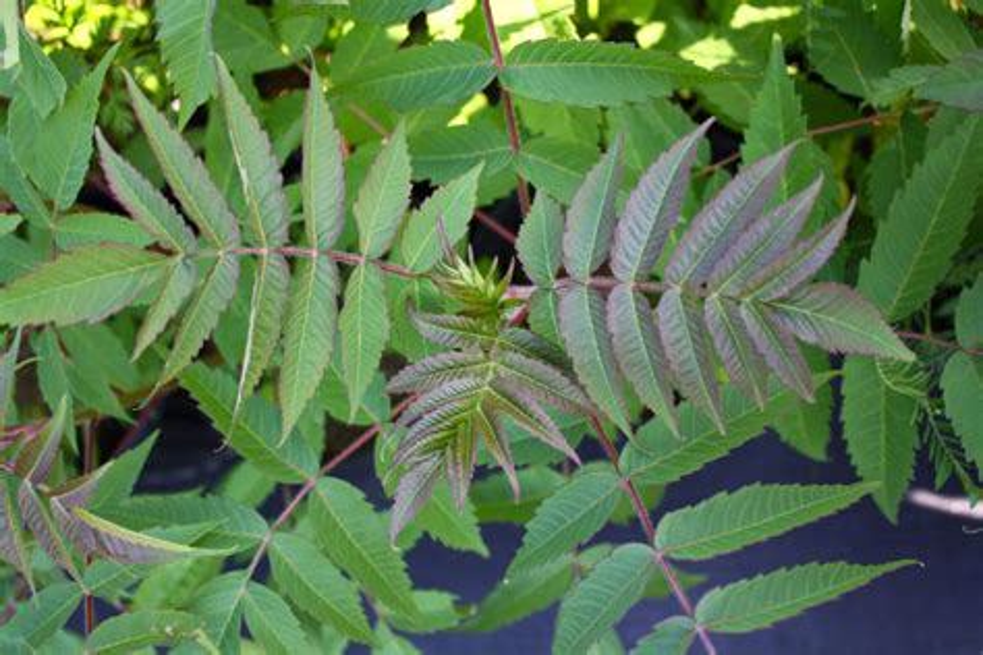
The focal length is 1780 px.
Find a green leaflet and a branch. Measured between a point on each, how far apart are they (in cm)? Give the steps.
Green leaflet: pixel (784, 593), depth ≈ 61.7 cm
Branch: pixel (314, 483), depth ≈ 67.3 cm
Gap in the image plane ≈ 17.2 cm
Depth gap = 67.3 - 61.7 = 5.6 cm
Distance = √(gap in the image plane² + depth gap²) = √(17.2² + 5.6²) = 18.1 cm
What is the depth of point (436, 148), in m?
0.680
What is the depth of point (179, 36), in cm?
62.8
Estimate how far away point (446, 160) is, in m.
0.678
